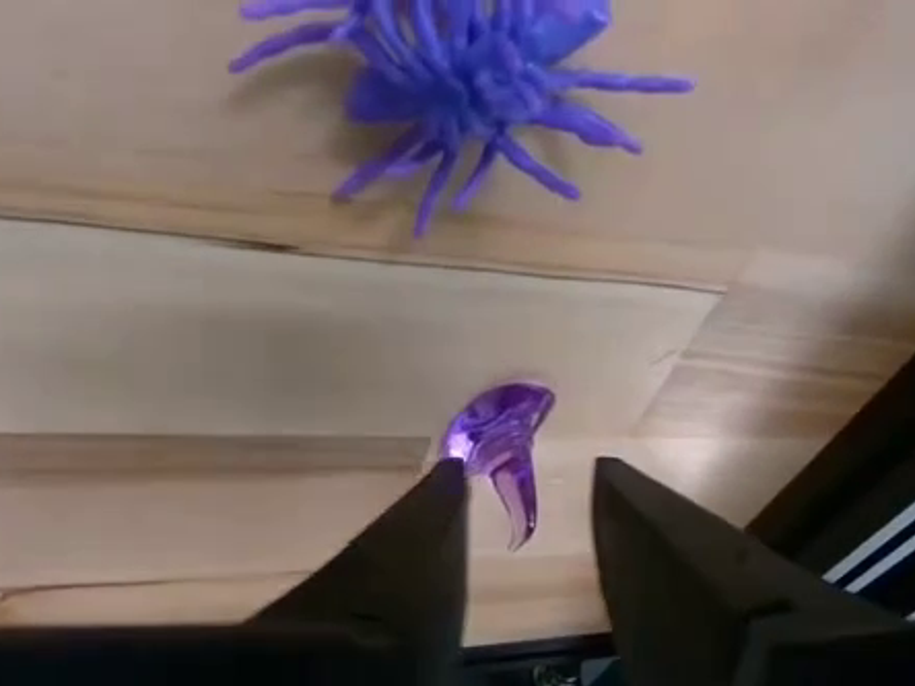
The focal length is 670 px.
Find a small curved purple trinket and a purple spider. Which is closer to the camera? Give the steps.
Small curved purple trinket: at (503, 441), depth ≈ 10.2 cm
Purple spider: at (460, 73), depth ≈ 6.3 cm
Depths: 6.3 < 10.2
Answer: purple spider
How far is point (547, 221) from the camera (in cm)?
7.8
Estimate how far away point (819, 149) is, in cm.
7.8
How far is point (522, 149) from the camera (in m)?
0.071
